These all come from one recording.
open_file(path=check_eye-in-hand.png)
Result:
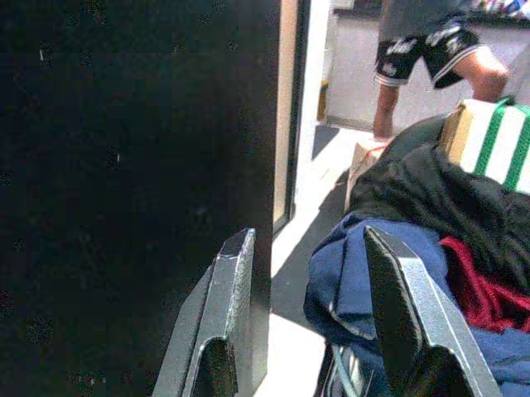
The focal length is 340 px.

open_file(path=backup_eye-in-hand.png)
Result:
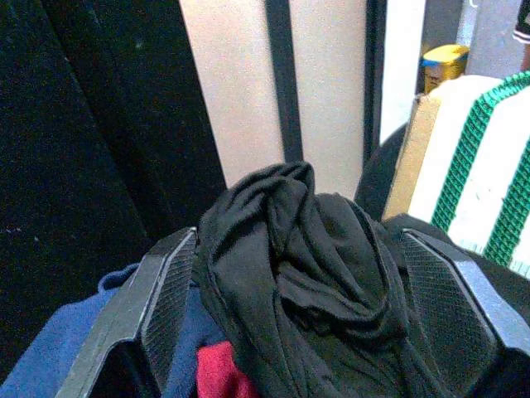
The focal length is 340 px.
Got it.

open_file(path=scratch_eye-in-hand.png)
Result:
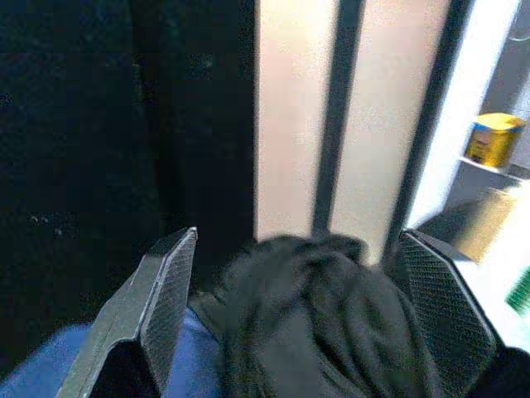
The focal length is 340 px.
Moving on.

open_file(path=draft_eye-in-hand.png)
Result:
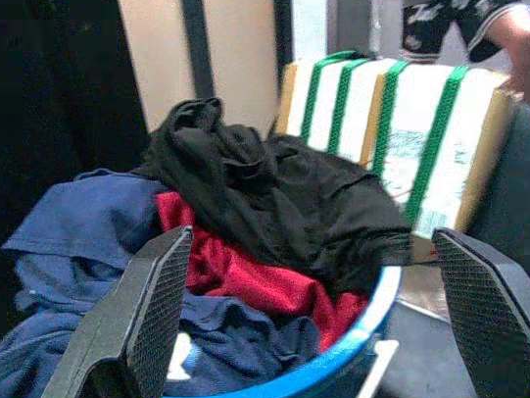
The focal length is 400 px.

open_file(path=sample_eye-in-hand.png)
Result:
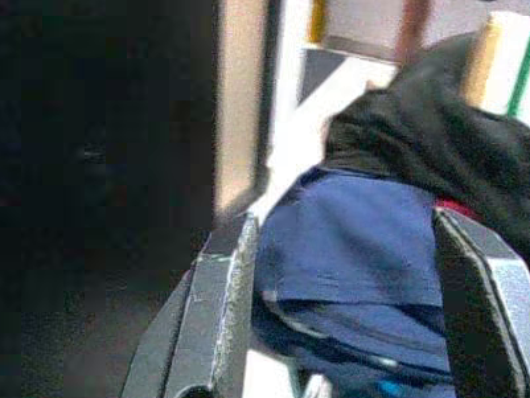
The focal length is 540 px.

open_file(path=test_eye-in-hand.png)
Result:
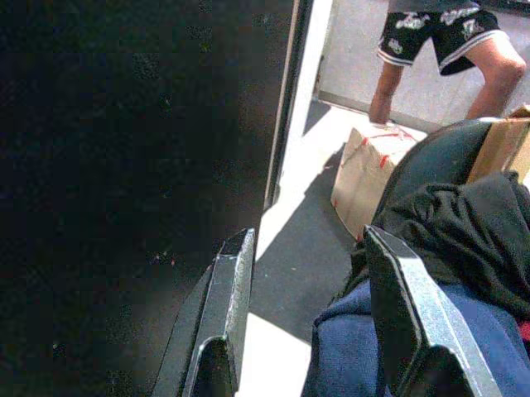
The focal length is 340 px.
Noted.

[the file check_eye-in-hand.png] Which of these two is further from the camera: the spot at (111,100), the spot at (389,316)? spot at (111,100)
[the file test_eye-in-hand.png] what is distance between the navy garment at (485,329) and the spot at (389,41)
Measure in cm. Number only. 117.1
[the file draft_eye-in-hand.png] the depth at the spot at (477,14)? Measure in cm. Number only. 107.8
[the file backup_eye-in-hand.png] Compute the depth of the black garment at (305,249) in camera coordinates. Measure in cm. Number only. 19.6
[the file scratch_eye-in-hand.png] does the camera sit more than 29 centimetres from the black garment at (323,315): no
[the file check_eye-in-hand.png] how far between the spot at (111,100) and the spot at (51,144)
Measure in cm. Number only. 5.1
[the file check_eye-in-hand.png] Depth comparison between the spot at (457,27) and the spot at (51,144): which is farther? spot at (457,27)
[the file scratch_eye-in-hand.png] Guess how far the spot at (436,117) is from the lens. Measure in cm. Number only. 87.3
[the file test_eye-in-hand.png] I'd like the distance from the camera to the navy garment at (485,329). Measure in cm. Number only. 21.5
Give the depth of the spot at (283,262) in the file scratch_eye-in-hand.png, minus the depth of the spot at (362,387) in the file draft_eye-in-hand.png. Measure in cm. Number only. -7.3
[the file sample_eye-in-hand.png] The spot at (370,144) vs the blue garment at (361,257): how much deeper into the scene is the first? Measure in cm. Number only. 8.7
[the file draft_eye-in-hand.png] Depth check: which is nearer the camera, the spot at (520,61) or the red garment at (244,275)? red garment at (244,275)
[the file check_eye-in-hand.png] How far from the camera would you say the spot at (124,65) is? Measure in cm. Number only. 23.5
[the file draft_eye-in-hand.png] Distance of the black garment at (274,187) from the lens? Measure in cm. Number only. 38.1
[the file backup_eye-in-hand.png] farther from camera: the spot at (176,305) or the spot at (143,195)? spot at (143,195)
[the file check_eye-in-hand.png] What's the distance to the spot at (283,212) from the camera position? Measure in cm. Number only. 127.9
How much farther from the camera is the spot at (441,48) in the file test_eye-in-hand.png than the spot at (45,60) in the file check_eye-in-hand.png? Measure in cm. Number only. 95.2
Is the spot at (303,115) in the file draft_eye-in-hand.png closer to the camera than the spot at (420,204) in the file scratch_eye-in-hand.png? yes
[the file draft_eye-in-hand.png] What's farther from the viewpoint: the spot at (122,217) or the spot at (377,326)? spot at (122,217)
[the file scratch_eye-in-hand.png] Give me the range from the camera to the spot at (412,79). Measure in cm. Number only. 81.9
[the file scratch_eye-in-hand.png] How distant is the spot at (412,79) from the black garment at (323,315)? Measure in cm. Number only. 80.3
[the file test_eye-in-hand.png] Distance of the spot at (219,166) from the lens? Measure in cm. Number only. 29.1
